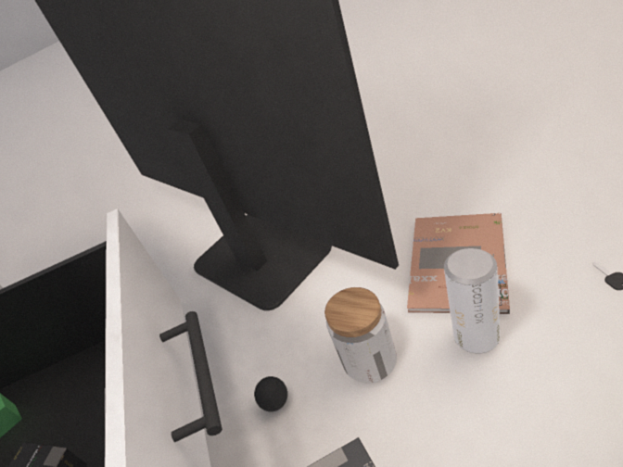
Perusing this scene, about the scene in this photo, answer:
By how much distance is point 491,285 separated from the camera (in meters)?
0.513

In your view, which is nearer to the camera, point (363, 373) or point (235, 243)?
point (363, 373)

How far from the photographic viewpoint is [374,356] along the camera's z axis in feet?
1.827

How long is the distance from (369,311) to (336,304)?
4.1cm

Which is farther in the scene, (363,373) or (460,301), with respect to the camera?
(363,373)

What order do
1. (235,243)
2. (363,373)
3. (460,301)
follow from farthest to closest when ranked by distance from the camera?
(235,243) > (363,373) > (460,301)

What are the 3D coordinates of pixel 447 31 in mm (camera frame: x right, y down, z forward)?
(363, -542, 1304)

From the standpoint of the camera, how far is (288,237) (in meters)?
0.832

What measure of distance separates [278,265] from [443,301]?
27.2cm

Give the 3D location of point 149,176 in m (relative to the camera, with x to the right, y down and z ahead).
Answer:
(-0.319, -0.112, 0.911)

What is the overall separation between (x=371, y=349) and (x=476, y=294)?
5.13 inches

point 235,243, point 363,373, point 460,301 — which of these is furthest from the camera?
point 235,243

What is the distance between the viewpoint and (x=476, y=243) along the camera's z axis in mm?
707

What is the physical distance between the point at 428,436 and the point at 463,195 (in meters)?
0.414

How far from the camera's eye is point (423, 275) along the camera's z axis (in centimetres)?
68.8

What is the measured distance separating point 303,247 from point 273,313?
134 mm

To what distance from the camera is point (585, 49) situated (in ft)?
3.404

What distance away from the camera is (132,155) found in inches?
35.27

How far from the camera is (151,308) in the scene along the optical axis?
0.413m

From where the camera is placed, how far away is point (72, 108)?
1793mm

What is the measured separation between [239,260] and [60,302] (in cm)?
36.8

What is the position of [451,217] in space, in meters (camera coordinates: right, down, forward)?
(0.217, -0.025, 0.760)
